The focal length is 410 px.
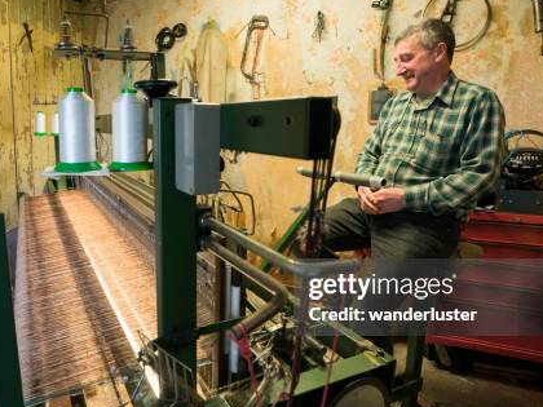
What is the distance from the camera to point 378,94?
2.95 metres

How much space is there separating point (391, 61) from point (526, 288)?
5.37ft

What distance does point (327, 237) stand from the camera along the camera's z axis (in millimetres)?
1909

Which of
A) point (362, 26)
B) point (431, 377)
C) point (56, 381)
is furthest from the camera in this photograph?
point (362, 26)

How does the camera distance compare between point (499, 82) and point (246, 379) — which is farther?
point (499, 82)

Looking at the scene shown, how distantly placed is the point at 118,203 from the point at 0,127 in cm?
204

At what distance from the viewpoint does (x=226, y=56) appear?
3.49 metres

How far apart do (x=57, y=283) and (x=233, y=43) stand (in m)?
2.65

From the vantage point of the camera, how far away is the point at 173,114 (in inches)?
30.7

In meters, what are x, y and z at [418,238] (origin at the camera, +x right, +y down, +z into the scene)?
(0.54, 0.13, 1.63)

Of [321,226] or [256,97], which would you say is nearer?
[321,226]

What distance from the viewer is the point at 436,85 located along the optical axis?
1724mm

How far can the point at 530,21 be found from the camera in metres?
2.57

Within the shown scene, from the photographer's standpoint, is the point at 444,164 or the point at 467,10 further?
the point at 467,10

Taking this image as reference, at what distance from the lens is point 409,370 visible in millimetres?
1907

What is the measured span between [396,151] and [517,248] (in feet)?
3.01

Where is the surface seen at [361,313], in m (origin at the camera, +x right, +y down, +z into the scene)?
(0.37, 0.46, 1.79)

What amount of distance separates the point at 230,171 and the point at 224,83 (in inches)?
29.7

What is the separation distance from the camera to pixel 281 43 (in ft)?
10.8

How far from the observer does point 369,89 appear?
9.96ft

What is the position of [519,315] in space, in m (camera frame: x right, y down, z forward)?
(1.21, 0.56, 2.19)

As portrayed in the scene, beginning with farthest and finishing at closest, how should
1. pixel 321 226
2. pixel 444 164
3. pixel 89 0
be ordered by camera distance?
pixel 89 0, pixel 444 164, pixel 321 226

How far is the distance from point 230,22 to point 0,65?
6.43 ft
